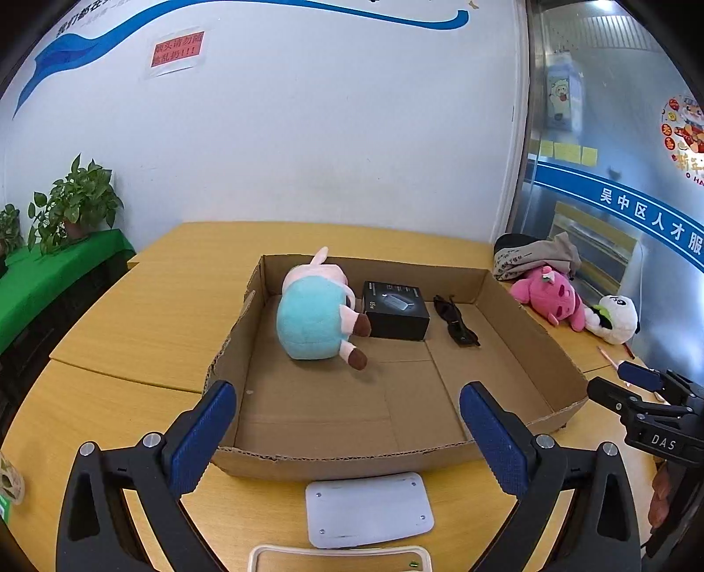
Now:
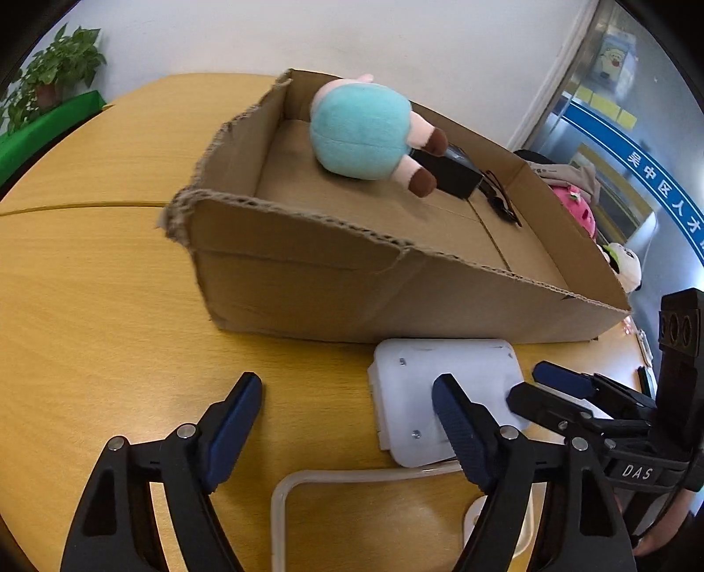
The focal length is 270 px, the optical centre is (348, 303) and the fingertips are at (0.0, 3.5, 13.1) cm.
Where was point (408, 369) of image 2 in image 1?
[319, 499]
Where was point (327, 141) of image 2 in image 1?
[286, 342]
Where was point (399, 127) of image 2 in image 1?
[331, 324]
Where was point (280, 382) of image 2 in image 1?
[258, 502]
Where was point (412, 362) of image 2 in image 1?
[325, 495]
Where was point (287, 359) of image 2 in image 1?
[262, 491]
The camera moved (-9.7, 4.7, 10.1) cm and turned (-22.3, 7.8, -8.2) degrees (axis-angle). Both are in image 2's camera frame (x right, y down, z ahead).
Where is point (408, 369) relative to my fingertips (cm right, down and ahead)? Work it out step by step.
Same point in image 1: (319, 499)
Lens distortion: too large to triangulate
Estimated depth: about 12.1 cm
Right of the camera: about 2.8 cm
Down from the camera: about 3.1 cm
From the fingertips = (right, down, depth) - fingertips = (2.8, 3.1, 12.1) - (0.0, 3.5, 13.1) = (2.8, -0.4, -1.0) cm
Between the fingers? maybe
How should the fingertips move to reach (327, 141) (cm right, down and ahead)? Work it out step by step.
Same point in image 1: (286, 342)
Lens distortion: noticeable, but triangulation still works here
With the camera's turn undone = (286, 342) rotated by (22.3, -7.8, 8.2) degrees = (246, 222)
Shift in x = 246 - 327 = -81 px
Pixels from centre = 246 - 348 = -102 px
Depth = (focal length * move right - pixels from centre * move ahead) / shift = (270 * (-9.7) - (-102) * 10.1) / (-81) = (-2619 - (-1030.2)) / (-81) = -1588.8 / (-81) = 19.6 cm
Right of the camera: about -1.7 cm
Down from the camera: about -13.5 cm
From the fingertips = (right, down, depth) - fingertips = (-1.7, -13.5, 19.6) - (0.0, 3.5, 13.1) = (-1.7, -17.0, 6.5) cm
Between the fingers? no
